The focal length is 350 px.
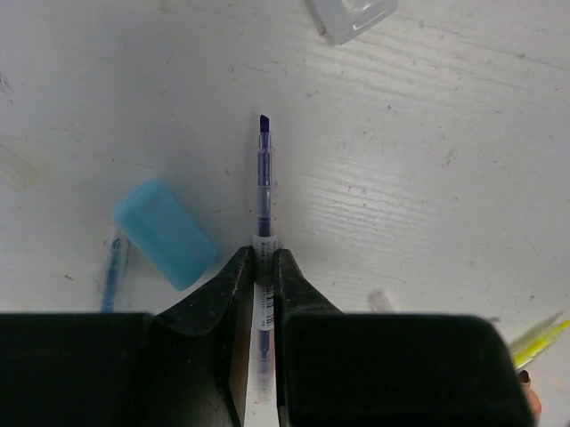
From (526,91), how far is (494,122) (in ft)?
0.05

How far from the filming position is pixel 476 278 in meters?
0.16

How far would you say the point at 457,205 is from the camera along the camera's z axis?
0.15m

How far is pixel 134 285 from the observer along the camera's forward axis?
6.19 inches

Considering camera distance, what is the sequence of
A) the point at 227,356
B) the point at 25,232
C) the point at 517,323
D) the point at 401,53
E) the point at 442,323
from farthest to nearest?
the point at 517,323 > the point at 25,232 > the point at 401,53 > the point at 227,356 > the point at 442,323

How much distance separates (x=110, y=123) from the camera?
0.420 feet

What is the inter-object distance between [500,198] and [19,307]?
0.22 metres

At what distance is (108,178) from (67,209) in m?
0.02

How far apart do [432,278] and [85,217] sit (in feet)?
0.51

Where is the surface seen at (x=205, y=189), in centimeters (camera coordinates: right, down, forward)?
(-2.9, -1.1, 14.0)

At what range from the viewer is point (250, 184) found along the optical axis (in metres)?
0.14

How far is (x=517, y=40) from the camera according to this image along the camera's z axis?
122 mm

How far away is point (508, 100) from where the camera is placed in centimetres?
13.0

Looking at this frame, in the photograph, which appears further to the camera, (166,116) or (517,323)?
(517,323)

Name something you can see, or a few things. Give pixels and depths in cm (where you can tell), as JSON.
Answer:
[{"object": "clear cap", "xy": [354, 14]}, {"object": "teal cap", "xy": [165, 234], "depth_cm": 13.0}, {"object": "slim blue pen", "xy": [264, 178], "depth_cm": 13.6}]

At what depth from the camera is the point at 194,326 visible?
0.07 metres

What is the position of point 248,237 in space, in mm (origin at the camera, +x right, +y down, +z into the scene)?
(-13, 9, 150)

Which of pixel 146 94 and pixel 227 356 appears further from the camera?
pixel 146 94
